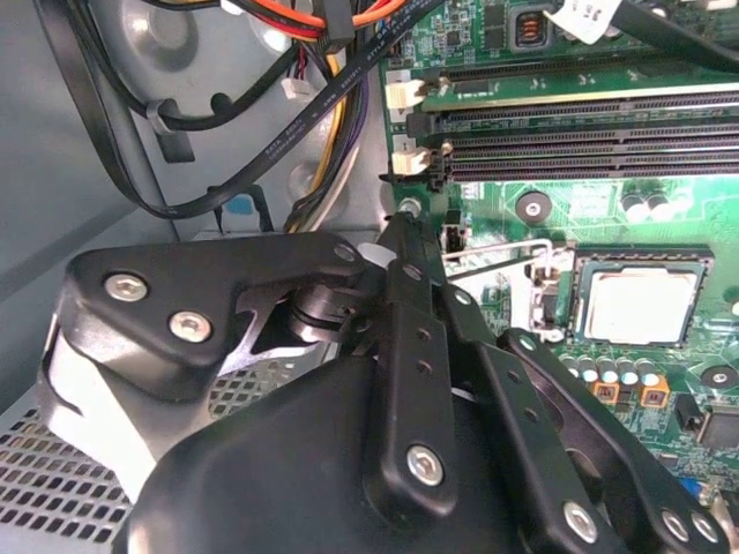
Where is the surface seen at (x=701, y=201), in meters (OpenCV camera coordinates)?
(0.107, -0.023, 0.145)

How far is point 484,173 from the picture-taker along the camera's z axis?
0.15 meters

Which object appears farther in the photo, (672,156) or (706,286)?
(706,286)

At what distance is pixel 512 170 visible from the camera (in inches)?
5.88

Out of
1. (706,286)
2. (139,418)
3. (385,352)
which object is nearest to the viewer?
(139,418)

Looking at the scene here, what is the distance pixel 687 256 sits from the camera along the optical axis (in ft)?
0.50

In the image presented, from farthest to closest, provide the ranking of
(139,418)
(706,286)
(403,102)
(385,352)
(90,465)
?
(706,286)
(403,102)
(90,465)
(385,352)
(139,418)

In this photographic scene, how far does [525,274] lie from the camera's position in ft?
0.55

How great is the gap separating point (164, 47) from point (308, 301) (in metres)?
0.12

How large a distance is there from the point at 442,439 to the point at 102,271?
0.06 meters

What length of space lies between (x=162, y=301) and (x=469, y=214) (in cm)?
12.0

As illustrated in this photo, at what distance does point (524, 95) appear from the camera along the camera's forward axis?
10.9cm

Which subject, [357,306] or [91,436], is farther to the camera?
[357,306]

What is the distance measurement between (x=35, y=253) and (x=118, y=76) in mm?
75

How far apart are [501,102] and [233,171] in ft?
0.39

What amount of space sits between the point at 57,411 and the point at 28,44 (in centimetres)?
13.3

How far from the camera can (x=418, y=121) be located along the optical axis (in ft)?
0.43

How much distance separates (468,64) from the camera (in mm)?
138

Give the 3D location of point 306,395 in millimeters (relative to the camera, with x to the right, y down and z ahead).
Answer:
(-10, 20, 74)

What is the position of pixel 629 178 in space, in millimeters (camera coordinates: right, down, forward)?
(82, -30, 142)

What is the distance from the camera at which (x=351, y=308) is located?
0.365 ft

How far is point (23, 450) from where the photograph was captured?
0.11 metres

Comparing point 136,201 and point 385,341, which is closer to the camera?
point 385,341
